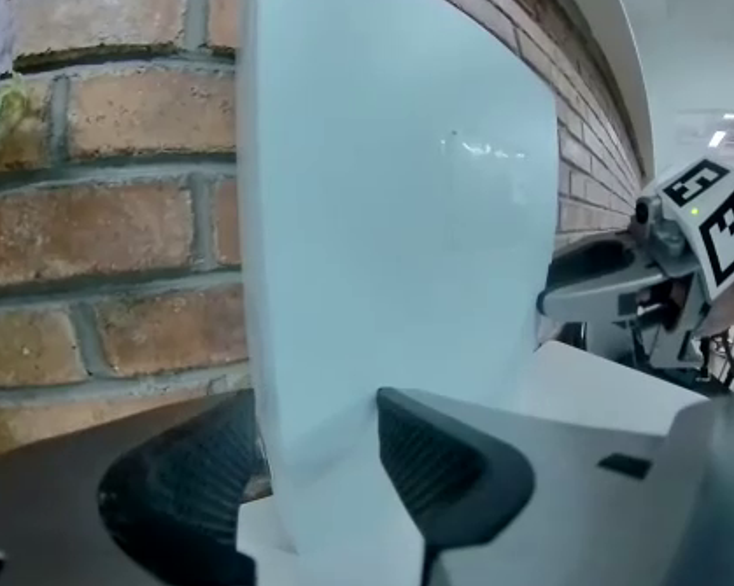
spatial distance the point at column 515, row 341 to the box at column 391, row 195: 5.3 in
spatial distance the point at column 155, row 303 to the point at column 228, row 230: 2.2 in
spatial distance the point at column 536, row 177 to the point at column 326, row 55: 5.8 in
spatial distance the point at column 289, row 306 to the point at column 484, row 245: 3.9 in
